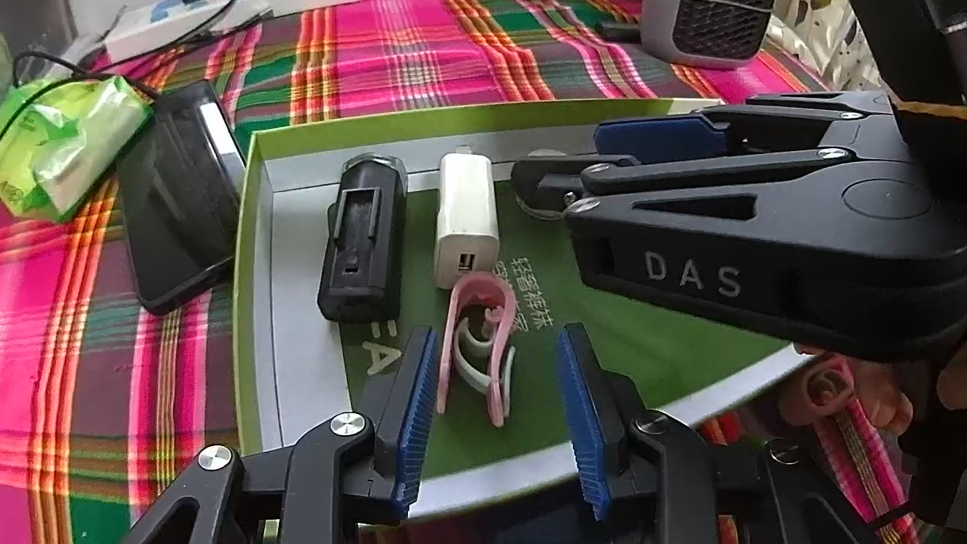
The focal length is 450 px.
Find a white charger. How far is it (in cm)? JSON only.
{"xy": [465, 230], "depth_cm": 14.4}
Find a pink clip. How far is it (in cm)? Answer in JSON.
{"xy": [485, 290], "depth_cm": 15.1}
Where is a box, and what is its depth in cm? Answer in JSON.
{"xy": [303, 369], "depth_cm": 13.8}
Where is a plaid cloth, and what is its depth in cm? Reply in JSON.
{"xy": [149, 385], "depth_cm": 13.0}
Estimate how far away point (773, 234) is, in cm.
5.9
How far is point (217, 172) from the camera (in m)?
0.19
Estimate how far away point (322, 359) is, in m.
0.14
